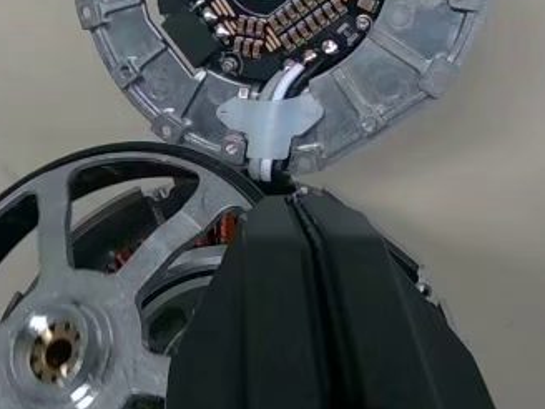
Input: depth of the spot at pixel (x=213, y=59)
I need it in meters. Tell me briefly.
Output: Close to 0.152 m.
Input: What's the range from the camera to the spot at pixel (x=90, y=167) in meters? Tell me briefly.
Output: Estimated at 0.118 m.
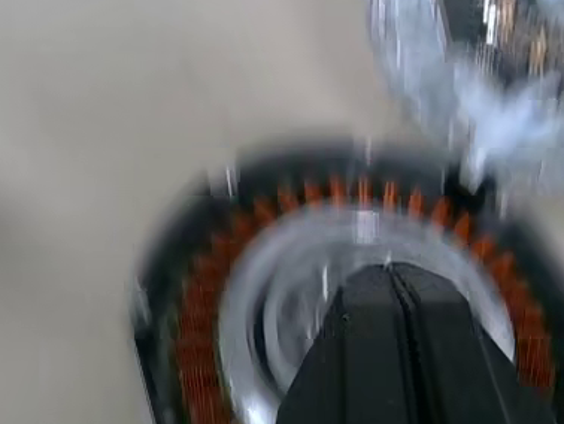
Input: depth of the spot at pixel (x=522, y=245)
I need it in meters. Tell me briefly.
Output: Close to 0.131 m.
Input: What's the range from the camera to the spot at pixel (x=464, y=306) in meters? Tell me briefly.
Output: Estimated at 0.075 m.
